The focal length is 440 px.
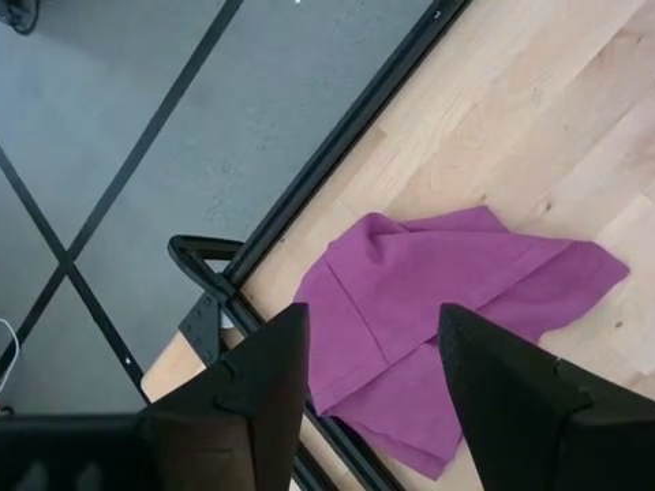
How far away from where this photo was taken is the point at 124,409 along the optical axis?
1.733 m

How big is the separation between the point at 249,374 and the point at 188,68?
1805 mm

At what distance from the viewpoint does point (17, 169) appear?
2.139m

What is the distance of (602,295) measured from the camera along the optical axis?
1.064 feet

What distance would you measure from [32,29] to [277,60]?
4.828ft

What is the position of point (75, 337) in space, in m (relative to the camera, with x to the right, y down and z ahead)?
(-1.072, 0.393, 1.887)

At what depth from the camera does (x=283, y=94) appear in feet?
4.779

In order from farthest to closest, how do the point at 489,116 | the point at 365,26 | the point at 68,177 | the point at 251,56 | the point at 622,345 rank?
the point at 68,177 > the point at 251,56 > the point at 365,26 > the point at 489,116 > the point at 622,345

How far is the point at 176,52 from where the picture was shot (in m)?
1.699

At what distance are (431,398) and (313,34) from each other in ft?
4.407

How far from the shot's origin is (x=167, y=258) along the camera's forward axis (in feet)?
5.458

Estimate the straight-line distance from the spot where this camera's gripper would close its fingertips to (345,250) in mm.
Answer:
269

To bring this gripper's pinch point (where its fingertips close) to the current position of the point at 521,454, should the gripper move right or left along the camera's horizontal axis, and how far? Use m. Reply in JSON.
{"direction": "right", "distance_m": 0.018}

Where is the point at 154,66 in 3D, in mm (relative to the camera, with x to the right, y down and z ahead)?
(-679, -706, 1750)

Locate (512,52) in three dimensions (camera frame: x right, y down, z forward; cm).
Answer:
(15.4, -16.1, 36.3)

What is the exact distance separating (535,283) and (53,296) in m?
2.145

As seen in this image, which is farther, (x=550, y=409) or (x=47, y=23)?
(x=47, y=23)

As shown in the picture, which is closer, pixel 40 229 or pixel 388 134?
pixel 388 134

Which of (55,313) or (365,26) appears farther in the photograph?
(55,313)

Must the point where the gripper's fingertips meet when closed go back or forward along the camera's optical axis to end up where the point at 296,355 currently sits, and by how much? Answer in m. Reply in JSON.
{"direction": "back", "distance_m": 0.024}

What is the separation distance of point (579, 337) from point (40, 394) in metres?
2.300

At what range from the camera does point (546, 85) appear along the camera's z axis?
351 mm

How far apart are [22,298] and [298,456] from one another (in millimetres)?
2178

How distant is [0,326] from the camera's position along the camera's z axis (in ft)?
7.036

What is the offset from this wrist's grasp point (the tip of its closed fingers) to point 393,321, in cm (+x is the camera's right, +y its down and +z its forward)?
(4.2, 4.2, 25.4)

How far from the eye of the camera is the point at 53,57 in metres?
2.053

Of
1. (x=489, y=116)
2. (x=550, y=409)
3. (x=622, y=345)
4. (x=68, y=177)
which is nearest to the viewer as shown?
(x=550, y=409)
